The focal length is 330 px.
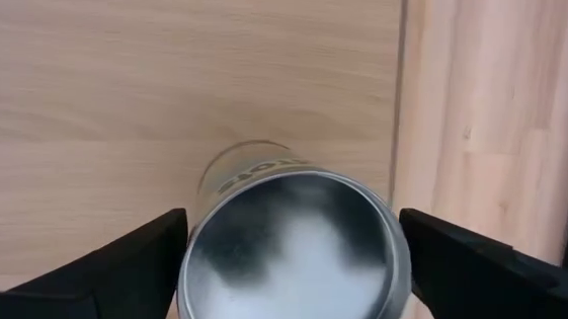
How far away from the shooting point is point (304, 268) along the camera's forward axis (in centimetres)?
9.8

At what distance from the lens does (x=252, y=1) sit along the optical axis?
0.572 feet

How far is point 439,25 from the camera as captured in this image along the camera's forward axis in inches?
9.54

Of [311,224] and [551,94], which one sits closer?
[311,224]

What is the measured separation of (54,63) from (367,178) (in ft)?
0.60

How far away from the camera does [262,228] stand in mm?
95

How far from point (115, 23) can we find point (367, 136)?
150 mm

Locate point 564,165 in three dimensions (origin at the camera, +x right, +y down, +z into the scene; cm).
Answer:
(23.2, 0.5, 28.3)

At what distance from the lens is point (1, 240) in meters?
0.16

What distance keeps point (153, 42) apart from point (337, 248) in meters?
0.14

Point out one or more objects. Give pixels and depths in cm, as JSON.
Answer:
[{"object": "can", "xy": [295, 258], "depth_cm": 9.7}]

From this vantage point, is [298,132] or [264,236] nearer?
[264,236]

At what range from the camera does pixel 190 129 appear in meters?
0.18

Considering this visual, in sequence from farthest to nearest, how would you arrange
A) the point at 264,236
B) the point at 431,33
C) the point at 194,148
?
the point at 431,33
the point at 194,148
the point at 264,236

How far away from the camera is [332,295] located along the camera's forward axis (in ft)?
0.33

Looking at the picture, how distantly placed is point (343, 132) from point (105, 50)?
136mm

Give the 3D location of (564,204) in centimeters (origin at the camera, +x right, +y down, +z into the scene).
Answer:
(23.8, 3.8, 28.9)

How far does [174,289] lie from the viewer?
92 mm
